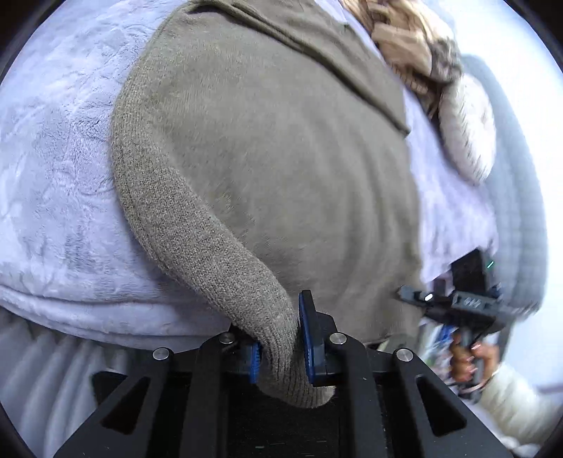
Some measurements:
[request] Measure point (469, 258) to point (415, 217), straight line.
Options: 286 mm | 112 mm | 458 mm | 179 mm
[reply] 112 mm
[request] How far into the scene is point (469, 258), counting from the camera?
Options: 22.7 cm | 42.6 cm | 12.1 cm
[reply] 22.7 cm
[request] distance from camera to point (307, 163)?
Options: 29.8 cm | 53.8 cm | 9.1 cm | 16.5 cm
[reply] 16.5 cm
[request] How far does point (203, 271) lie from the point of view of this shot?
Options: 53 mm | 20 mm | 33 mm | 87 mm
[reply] 87 mm
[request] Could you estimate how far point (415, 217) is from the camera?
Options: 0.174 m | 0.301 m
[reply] 0.301 m
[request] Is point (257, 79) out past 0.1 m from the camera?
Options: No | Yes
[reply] Yes
